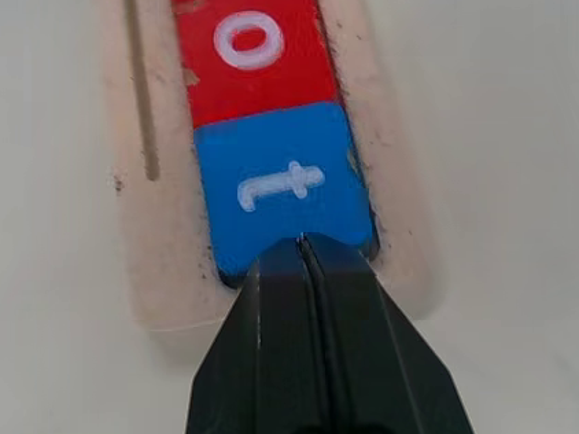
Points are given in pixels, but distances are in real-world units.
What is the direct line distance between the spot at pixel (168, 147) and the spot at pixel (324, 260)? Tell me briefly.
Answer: Close to 6 centimetres.
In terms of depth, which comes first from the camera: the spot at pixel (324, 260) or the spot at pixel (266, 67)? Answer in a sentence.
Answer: It looks like the spot at pixel (324, 260) is nearer.
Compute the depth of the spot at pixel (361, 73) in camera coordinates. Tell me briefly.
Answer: Close to 13 centimetres.
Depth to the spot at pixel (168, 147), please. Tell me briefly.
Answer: 12 centimetres from the camera.
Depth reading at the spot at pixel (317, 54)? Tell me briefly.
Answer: Depth: 12 centimetres.
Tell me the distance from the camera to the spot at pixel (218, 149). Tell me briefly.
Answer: 11 centimetres, roughly.
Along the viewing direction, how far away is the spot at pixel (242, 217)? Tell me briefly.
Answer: Roughly 10 centimetres.
